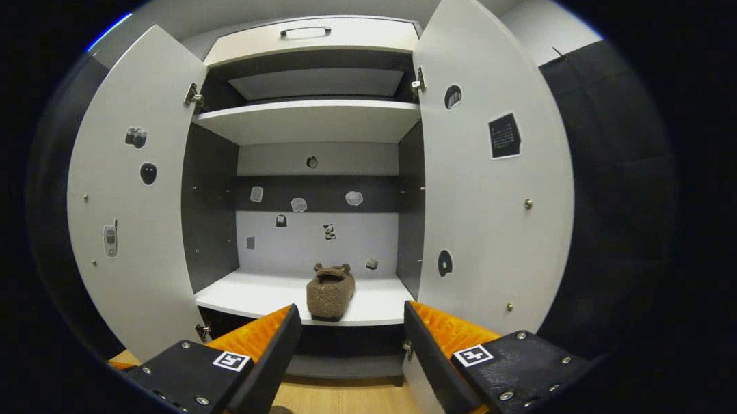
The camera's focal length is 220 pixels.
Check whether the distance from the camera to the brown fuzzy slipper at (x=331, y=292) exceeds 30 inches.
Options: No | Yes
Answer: No
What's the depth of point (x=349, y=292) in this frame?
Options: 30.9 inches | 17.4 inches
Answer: 17.4 inches
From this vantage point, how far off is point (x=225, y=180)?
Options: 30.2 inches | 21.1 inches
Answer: 21.1 inches
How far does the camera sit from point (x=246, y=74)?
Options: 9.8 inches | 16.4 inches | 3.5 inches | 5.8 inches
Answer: 16.4 inches
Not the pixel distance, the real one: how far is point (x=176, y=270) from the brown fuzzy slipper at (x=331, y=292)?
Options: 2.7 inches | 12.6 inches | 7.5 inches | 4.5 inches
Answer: 12.6 inches
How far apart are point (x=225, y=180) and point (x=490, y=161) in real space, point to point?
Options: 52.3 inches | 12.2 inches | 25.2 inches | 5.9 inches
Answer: 25.2 inches
